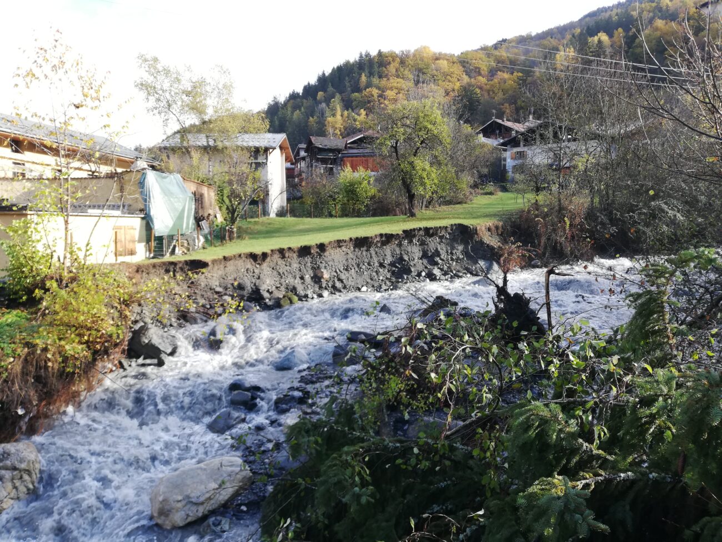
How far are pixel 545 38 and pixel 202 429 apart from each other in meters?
83.5

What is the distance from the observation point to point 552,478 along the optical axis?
7.96 feet

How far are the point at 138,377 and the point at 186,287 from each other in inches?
182

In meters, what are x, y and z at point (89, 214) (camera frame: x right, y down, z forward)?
(-7.32, -1.51, 13.00)

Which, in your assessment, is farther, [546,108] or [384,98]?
[384,98]

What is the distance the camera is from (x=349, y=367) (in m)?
9.75

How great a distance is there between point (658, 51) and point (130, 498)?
143ft

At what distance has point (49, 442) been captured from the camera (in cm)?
737

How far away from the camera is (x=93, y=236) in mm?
13469

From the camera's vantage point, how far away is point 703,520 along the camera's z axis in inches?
91.7

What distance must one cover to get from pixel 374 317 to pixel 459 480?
9509mm

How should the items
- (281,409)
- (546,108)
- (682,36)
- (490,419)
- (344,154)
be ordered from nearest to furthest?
(490,419) < (682,36) < (281,409) < (546,108) < (344,154)

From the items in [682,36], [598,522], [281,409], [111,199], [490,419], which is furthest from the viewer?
[111,199]

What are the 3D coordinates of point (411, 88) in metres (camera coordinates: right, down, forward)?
(3.90, -13.97, 37.00)

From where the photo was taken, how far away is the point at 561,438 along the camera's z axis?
106 inches

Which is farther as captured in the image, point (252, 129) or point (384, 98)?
point (384, 98)

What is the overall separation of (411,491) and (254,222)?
24.7 meters

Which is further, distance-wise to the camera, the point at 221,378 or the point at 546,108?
the point at 546,108

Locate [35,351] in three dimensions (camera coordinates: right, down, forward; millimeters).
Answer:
(-5574, 1378, 8258)

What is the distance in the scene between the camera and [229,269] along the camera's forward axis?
1527cm

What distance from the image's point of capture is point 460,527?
3.34m

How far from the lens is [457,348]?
4281mm

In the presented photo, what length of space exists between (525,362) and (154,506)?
463cm
